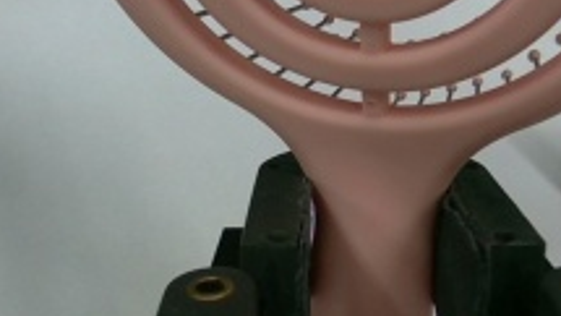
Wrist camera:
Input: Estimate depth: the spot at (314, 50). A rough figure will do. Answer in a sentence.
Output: In camera coordinates, the spot at (314, 50) has a depth of 7 centimetres.
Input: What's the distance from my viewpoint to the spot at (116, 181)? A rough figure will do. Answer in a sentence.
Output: The spot at (116, 181) is at a depth of 24 centimetres.
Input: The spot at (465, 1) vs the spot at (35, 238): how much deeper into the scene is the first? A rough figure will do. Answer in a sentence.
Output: The difference in camera distance, the spot at (465, 1) minus the spot at (35, 238), is 17 centimetres.
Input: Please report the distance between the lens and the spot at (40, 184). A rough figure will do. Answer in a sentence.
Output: The depth of the spot at (40, 184) is 24 centimetres.
